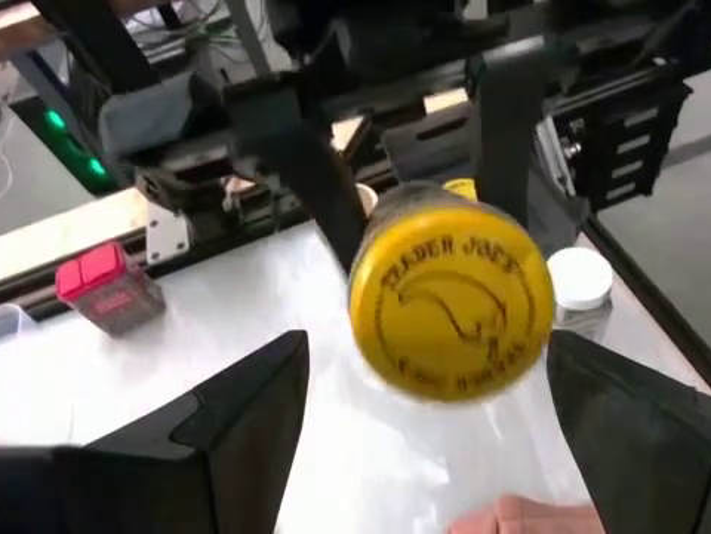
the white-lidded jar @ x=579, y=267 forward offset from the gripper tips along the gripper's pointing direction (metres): 0.213
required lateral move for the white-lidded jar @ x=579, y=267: right
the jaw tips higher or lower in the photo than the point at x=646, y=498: higher
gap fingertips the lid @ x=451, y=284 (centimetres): 1.7
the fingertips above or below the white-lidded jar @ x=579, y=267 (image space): below
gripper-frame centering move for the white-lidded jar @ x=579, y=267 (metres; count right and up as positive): (0.119, -0.054)
